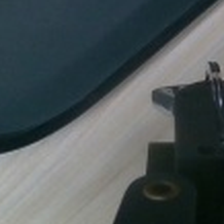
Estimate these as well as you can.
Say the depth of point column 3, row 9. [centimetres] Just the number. 21.6
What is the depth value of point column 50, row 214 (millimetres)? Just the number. 236
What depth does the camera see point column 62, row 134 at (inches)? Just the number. 9.0
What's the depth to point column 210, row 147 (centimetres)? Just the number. 8.5
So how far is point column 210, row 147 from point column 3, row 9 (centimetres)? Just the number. 15.8
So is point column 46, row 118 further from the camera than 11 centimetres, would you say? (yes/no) yes
